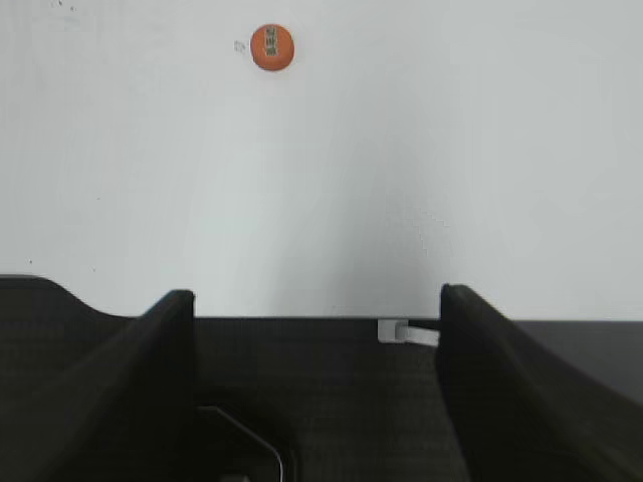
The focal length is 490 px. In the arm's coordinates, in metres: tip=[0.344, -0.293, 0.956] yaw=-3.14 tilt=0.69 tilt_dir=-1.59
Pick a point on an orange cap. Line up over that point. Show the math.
Orange cap: at (271, 44)
Going straight down, the gripper lands at: (301, 351)
Offset right in the image ≈ -0.024 m
Offset up in the image ≈ 0.194 m
Image right, in the arm's axes = (cos(yaw), sin(yaw)) = (cos(-3.14), sin(-3.14)) = (-1.000, -0.002)
Image up, in the arm's axes = (-sin(yaw), cos(yaw)) = (0.002, -1.000)
Move = offset right · image right + offset up · image up = -0.024 · (-1.000, -0.002) + 0.194 · (0.002, -1.000) = (0.024, -0.194) m
New position = tip + move = (0.344, -0.293) + (0.024, -0.194) = (0.368, -0.487) m
Length of the move = √(0.024² + (-0.194)²) = 0.195 m
Lined up before moving (within 0.02 m)? 0.195 ≥ 0.02, so no
